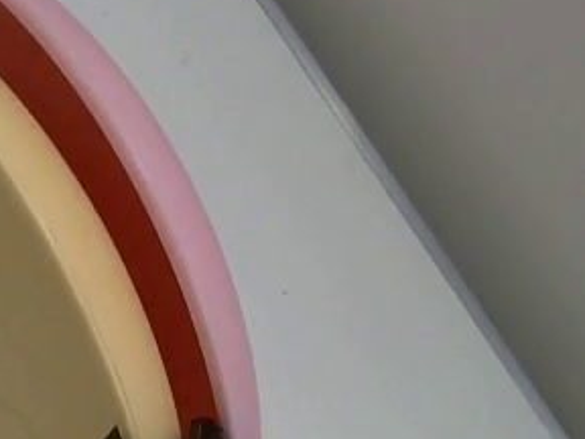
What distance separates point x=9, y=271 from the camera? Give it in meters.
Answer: I'd say 0.159 m.
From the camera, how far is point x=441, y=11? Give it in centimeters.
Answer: Around 45.5 cm.
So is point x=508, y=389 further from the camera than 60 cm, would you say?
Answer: No
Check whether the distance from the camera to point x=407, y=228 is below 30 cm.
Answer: No
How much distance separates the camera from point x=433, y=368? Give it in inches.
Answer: Looks like 16.8 in.
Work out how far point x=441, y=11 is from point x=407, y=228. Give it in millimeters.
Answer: Close to 115 mm.
